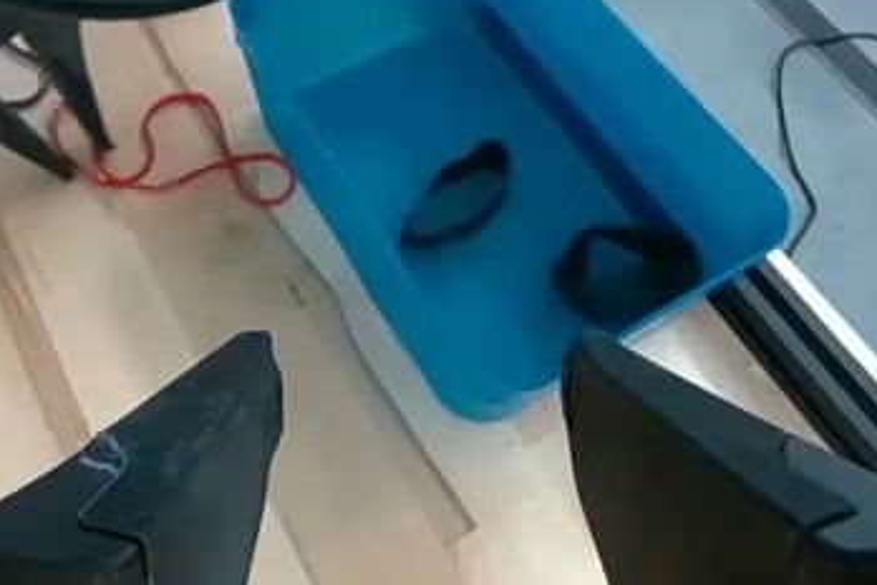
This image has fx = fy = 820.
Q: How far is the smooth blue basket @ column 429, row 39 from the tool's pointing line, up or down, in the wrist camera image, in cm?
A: 0.6 cm up
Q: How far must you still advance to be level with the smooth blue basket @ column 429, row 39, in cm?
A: 28.7 cm
